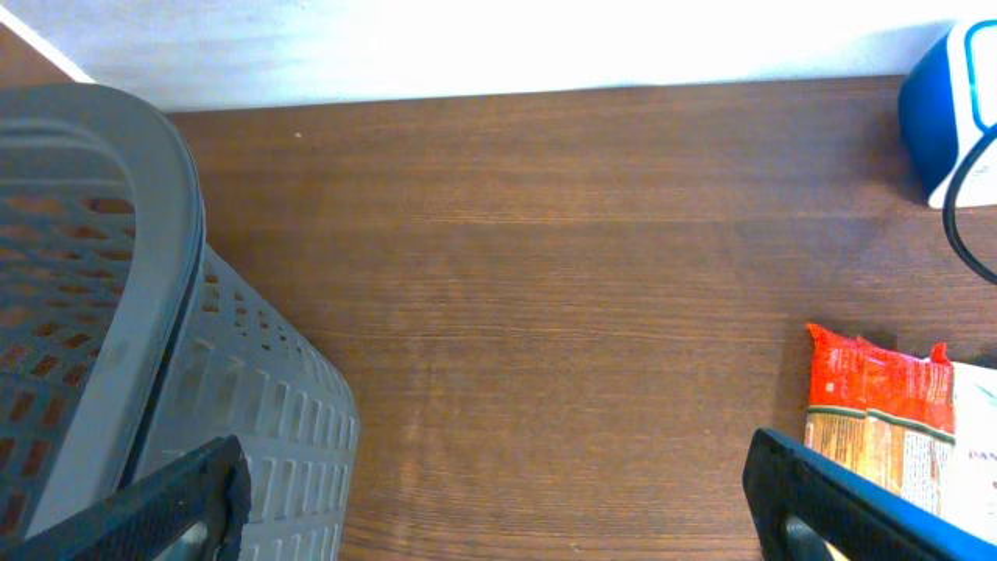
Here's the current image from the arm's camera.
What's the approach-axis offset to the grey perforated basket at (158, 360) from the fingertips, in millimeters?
46
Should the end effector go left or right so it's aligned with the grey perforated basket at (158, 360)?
left
